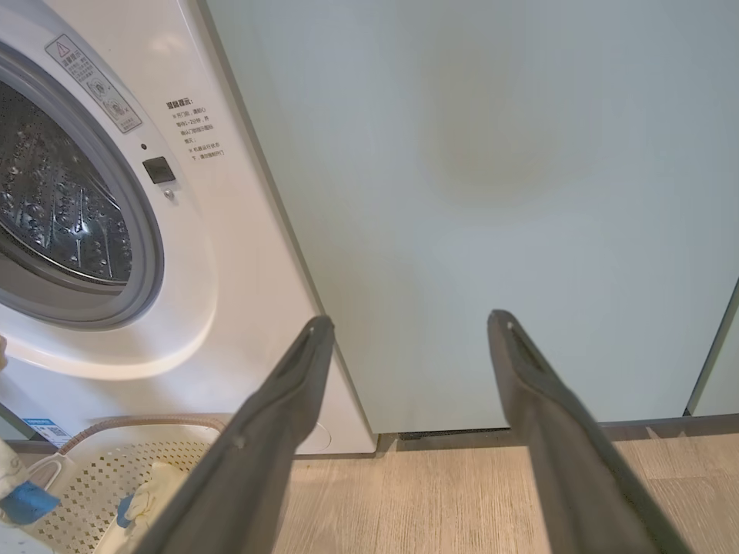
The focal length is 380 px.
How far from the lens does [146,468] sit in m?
0.637

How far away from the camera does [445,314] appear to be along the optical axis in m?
0.394

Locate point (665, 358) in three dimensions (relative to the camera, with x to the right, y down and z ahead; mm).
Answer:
(342, 96, 392)

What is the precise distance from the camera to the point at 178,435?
22.88 inches

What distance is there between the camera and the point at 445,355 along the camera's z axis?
431 mm

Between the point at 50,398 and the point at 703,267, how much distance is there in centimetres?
88.1

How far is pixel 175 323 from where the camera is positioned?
48.6 cm

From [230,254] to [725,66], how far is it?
44.0 cm

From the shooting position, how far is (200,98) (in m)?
0.300

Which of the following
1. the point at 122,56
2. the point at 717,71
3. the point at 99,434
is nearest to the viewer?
the point at 717,71

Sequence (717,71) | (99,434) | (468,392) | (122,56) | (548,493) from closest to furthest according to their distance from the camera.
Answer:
(548,493) → (717,71) → (122,56) → (468,392) → (99,434)

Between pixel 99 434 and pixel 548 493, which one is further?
pixel 99 434

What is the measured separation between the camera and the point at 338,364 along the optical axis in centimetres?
46.7

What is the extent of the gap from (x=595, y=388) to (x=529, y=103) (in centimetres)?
35.6

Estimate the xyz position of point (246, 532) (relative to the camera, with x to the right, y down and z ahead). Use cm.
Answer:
(-1.9, 4.0, 5.9)

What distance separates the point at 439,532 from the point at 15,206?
702 mm

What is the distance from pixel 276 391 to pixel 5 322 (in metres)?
0.663

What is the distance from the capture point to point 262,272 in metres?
0.393

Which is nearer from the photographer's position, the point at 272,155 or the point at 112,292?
the point at 272,155

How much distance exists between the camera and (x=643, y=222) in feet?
0.998

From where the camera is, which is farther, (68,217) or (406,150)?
(68,217)

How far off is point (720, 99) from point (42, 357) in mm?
823

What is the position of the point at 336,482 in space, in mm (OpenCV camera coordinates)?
(-51, 322, 588)
